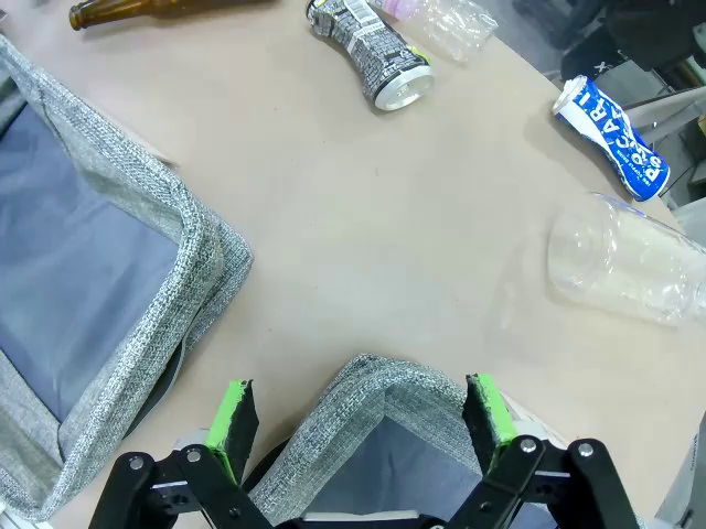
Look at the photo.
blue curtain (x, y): Not visible.
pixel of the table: 364,220
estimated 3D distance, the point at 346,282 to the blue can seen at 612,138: 27.5 cm.
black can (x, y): 371,56
